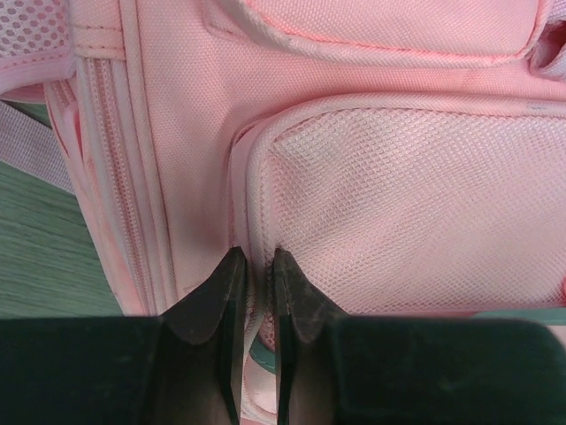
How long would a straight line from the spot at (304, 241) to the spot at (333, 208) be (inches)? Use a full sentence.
Taking depth into account, the spot at (304, 241) and the spot at (333, 208) are 0.6 inches apart.
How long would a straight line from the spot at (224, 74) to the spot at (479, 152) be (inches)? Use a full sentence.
Taking depth into account, the spot at (224, 74) and the spot at (479, 152) are 3.8 inches apart.
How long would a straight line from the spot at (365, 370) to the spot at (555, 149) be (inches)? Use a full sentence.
Taking depth into account, the spot at (365, 370) and the spot at (555, 149) are 6.3 inches apart.
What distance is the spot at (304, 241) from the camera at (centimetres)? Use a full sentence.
The camera is separated from the spot at (304, 241) by 13.8 centimetres.
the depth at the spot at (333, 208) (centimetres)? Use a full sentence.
The spot at (333, 208) is at a depth of 13.5 centimetres.
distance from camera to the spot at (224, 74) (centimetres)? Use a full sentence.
The z-distance from the camera to the spot at (224, 74) is 12.5 centimetres.
